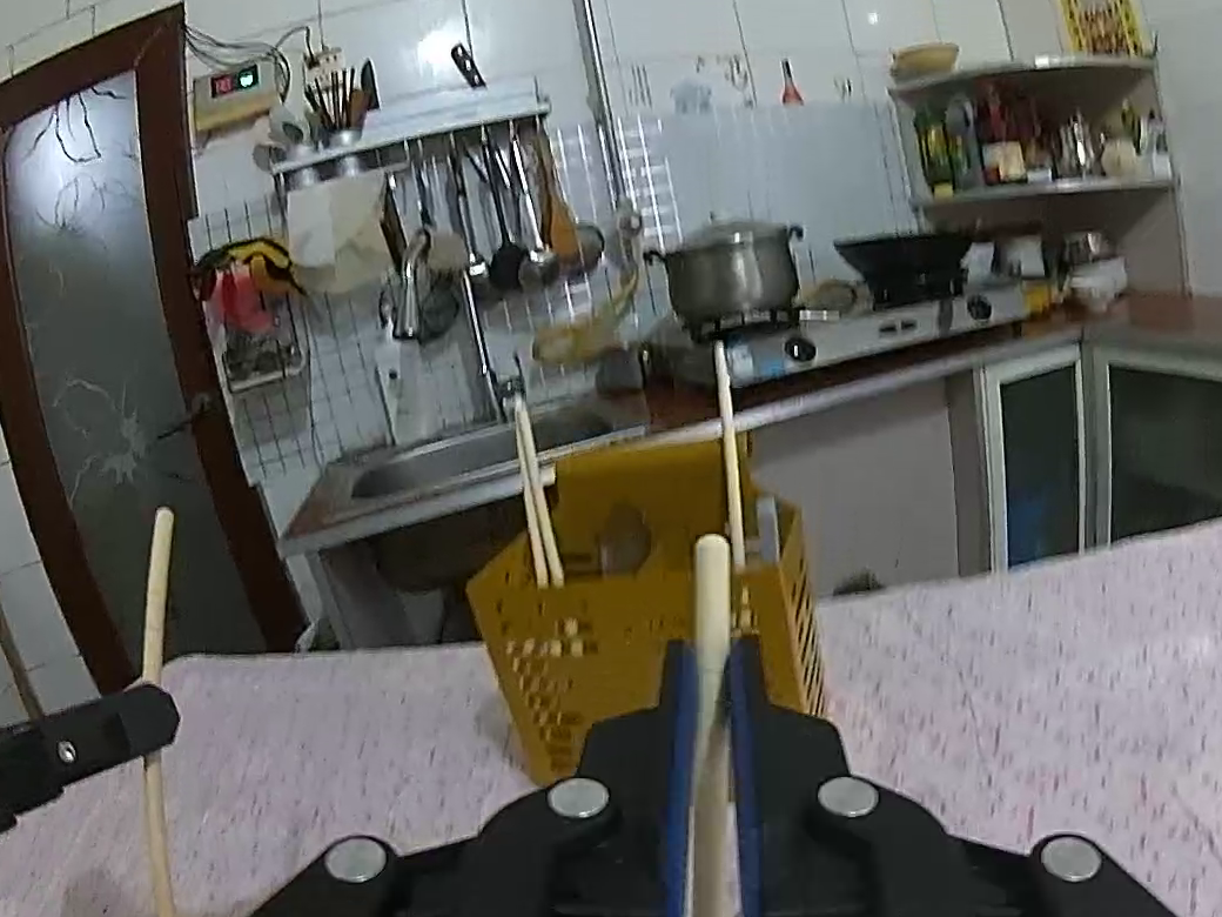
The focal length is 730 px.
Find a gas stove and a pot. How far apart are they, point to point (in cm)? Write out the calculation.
Gas stove: pixel (760, 356), depth ~ 116.8 cm
Pot: pixel (727, 272), depth ~ 125.9 cm
Gap across the image ~ 17.5 cm
Depth gap = 125.9 - 116.8 = 9.1 cm
Straight-line distance = sqrt(gap across the image**2 + depth gap**2) = sqrt(17.5**2 + 9.1**2) = 19.7 cm
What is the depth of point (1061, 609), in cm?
42.4
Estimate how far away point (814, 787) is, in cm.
8.2
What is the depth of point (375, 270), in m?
1.26
